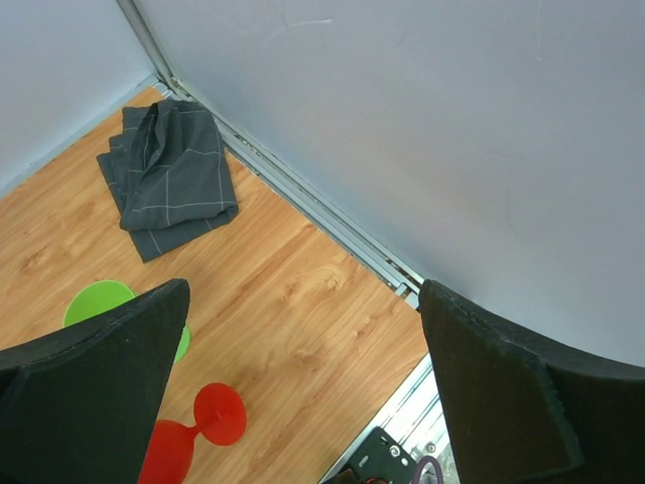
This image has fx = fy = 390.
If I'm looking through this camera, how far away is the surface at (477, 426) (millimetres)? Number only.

98

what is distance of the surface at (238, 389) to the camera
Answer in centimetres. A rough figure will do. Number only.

54

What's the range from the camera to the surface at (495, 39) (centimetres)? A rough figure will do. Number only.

25

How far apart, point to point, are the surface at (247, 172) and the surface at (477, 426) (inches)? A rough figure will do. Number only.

24

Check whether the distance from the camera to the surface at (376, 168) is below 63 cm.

yes

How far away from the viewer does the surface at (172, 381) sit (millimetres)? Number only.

551

